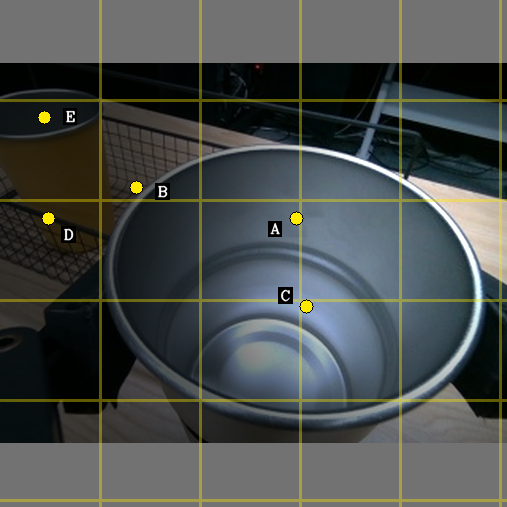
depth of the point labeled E 27.4 cm
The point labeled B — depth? 37.7 cm
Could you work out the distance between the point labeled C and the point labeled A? 3.5 cm
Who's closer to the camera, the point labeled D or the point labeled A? the point labeled A
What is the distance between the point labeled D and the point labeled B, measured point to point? 17.5 cm
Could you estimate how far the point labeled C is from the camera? 12.5 cm
